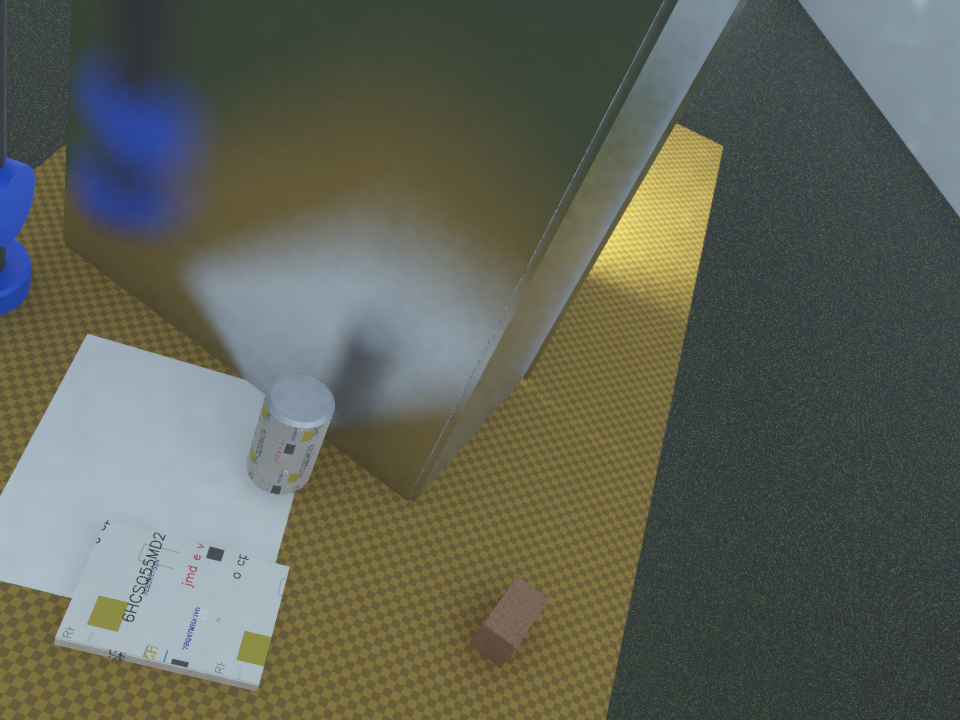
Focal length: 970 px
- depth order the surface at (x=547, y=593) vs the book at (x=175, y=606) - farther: surface at (x=547, y=593)
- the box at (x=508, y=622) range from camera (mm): 922
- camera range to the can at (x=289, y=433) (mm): 903
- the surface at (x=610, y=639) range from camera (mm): 1002
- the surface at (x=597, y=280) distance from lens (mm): 1387
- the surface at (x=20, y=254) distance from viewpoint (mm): 1026
